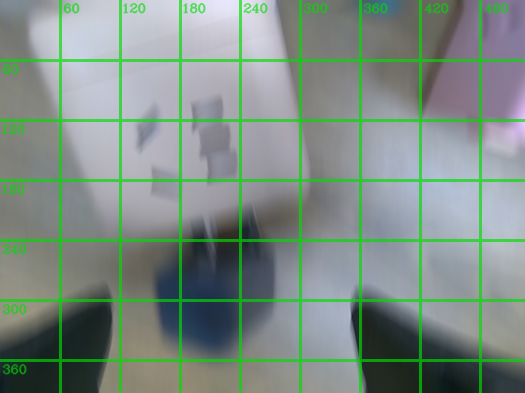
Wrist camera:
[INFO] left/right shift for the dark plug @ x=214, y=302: left: 5 mm
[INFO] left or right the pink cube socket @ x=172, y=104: left
